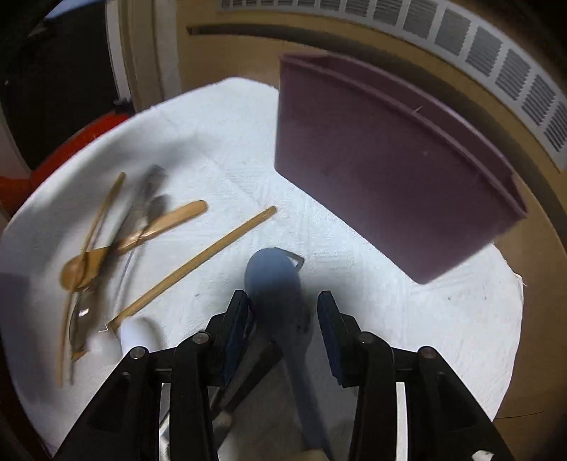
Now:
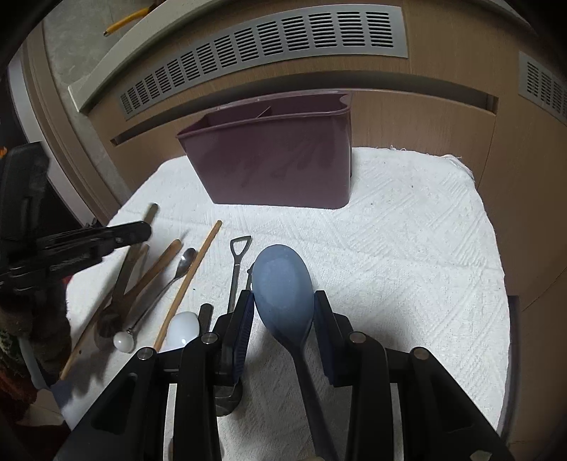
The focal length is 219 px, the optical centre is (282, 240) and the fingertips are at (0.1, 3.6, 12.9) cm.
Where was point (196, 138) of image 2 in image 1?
[301, 74]
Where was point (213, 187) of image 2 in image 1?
[286, 148]
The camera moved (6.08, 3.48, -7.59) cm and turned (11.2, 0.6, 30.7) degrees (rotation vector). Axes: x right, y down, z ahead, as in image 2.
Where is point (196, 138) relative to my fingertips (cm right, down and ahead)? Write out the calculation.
Same point in image 1: (301, 74)
Lens distortion: too large to triangulate
Estimated depth ≈ 19.8 cm
Right of the camera ≈ -9.0 cm
Down from the camera ≈ -10.7 cm
Offset = (right, down, depth) - fingertips = (-9.0, -10.7, 19.8) - (0.1, 3.6, 12.9) = (-9.1, -14.3, 6.9) cm
Between the fingers? no
